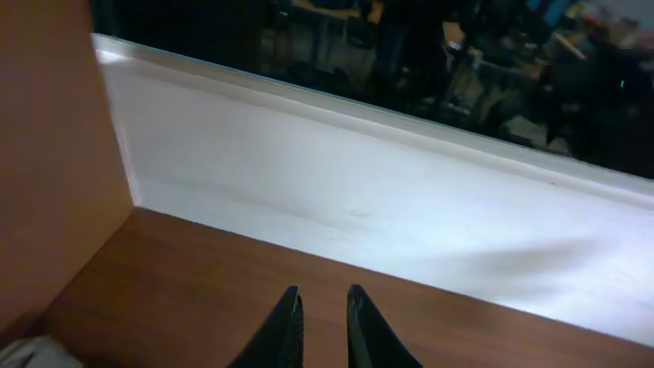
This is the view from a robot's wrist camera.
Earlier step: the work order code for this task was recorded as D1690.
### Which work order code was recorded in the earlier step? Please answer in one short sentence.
The recorded work order code was D1690.

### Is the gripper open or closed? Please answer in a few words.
The gripper is open.

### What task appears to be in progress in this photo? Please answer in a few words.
Unclear from this view

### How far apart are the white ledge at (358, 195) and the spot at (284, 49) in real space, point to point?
~0.303m

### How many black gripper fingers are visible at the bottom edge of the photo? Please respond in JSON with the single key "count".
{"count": 2}

